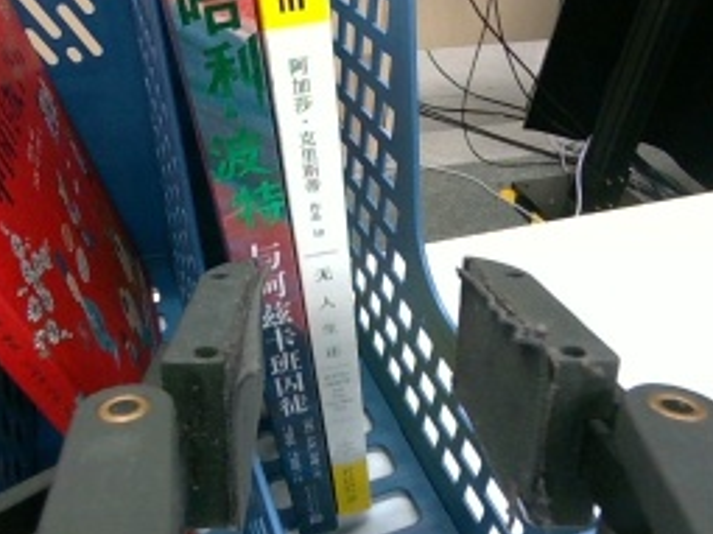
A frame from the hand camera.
[request] Give an estimate of the distance between point (613, 250) and point (504, 241). In cm, please. Roughly is fine. Return JSON.
[reply] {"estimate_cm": 7}
[request] Camera-wise, point (638, 222) or point (177, 278), which is closer? Return JSON.
[reply] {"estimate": "point (177, 278)"}
[request] Give me the depth of point (43, 9). In cm, please. Roughly is fine. Return JSON.
[reply] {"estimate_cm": 25}
[request] What is the depth value of point (26, 443) in cm? Roughly is fine. Return JSON.
[reply] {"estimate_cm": 25}
[request] Straight-line distance, point (638, 222) to point (26, 443) in cm? Roughly is fine. Return JSON.
[reply] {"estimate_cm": 42}
[request] Tell me the distance from the camera to point (504, 241). In cm, please. Roughly is fine. Return JSON.
[reply] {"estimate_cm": 43}
[request] What's the distance between point (43, 9) and point (4, 197) in cm? Roughly is fine. Return JSON.
[reply] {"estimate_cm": 14}
[request] From the camera, how far is point (613, 250) in cm? Roughly is fine. Return JSON.
[reply] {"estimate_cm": 43}
